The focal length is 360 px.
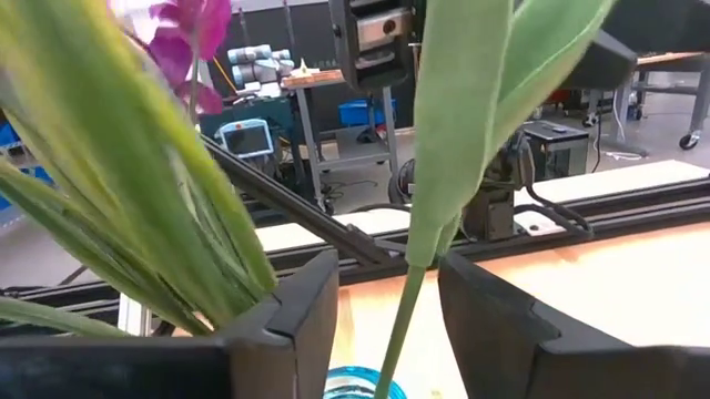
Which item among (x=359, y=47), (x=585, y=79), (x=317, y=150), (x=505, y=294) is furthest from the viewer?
(x=317, y=150)

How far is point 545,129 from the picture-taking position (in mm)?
2082

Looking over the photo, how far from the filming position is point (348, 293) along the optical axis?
1.257ft

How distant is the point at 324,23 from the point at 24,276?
3534mm

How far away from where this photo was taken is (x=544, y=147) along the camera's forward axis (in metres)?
1.920

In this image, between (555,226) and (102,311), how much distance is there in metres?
0.511

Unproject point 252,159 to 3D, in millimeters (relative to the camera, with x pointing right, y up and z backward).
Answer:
(-678, 273, -2321)

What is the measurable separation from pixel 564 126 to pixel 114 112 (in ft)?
7.891

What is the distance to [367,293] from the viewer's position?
0.378 metres

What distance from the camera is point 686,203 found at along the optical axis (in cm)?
42.2

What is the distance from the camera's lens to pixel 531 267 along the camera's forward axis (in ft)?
1.235

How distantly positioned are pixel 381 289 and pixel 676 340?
24.4 centimetres

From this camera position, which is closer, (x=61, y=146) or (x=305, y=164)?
(x=61, y=146)

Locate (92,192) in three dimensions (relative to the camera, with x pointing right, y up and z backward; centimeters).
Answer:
(-6.6, 0.2, -8.9)

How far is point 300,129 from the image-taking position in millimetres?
2476

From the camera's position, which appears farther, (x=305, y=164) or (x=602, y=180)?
(x=305, y=164)

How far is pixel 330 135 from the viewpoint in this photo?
3309mm

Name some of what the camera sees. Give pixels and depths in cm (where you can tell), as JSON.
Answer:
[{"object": "green stem", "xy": [427, 166], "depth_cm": 8.3}, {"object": "purple bud", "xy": [194, 28]}]
